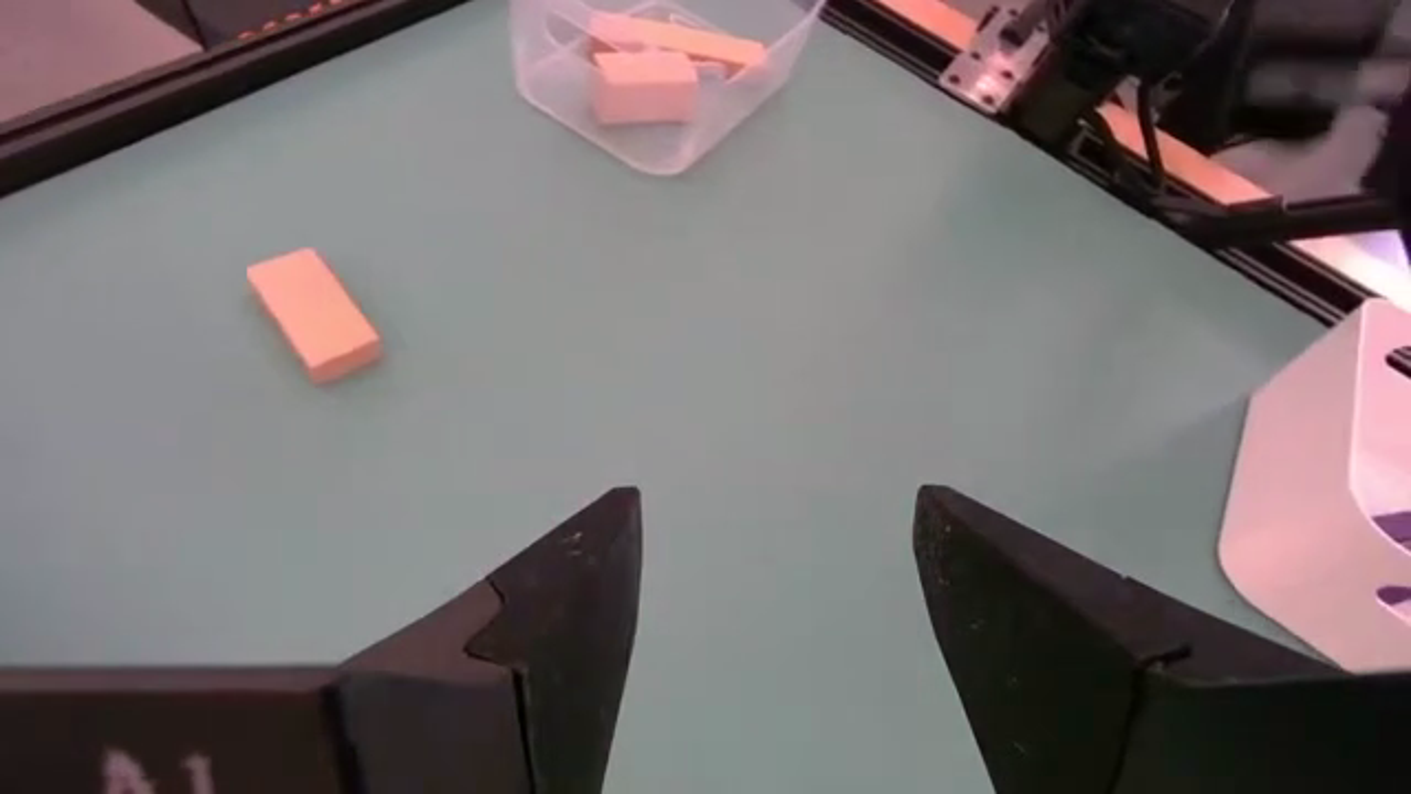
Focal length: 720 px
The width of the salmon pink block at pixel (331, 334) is 3.0 centimeters.
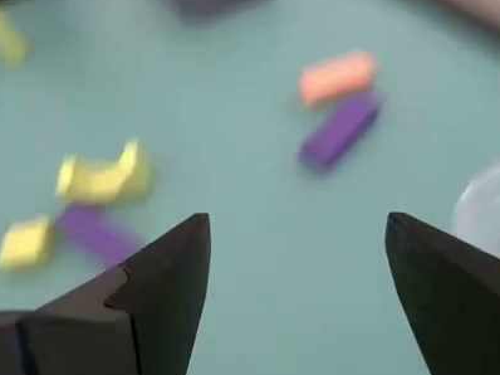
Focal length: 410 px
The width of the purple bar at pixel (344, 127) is 2.7 centimeters.
